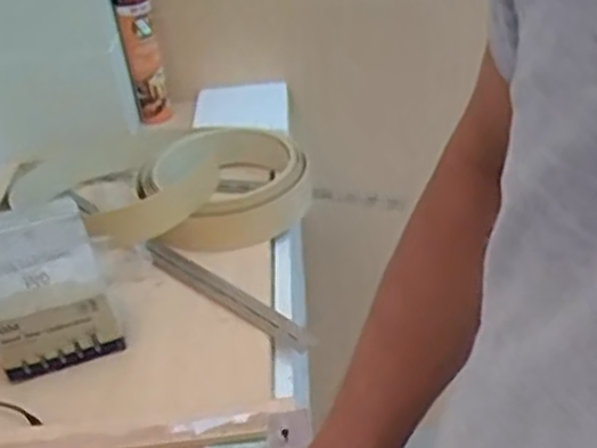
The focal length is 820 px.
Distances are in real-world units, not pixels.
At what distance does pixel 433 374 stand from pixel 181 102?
855 millimetres

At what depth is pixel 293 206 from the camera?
1054mm

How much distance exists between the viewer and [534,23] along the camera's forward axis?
0.273 meters

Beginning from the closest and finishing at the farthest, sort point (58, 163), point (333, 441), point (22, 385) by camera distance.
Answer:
1. point (333, 441)
2. point (22, 385)
3. point (58, 163)

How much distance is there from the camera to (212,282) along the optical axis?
958 mm

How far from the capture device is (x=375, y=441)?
51.4 cm

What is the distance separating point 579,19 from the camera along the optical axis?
241 millimetres

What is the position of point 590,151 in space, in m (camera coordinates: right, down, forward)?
(0.084, -0.021, 0.233)

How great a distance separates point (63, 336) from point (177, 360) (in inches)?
4.64

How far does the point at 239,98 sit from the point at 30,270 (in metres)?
0.513

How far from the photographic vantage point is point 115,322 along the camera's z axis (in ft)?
2.823

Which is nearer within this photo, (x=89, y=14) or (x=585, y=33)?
(x=585, y=33)

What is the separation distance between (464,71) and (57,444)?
32.52 inches

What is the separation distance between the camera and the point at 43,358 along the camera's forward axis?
850 mm

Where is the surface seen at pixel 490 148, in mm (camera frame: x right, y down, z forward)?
(113, -44, 478)

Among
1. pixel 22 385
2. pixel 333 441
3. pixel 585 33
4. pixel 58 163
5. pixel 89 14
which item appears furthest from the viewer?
pixel 58 163

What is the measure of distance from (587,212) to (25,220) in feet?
2.153

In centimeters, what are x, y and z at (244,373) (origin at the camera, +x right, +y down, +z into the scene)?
(-5.6, 15.4, 83.4)

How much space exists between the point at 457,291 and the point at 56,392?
0.491m

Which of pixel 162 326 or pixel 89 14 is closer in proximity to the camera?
pixel 162 326

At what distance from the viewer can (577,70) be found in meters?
0.243

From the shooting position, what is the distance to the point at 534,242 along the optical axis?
0.895 feet
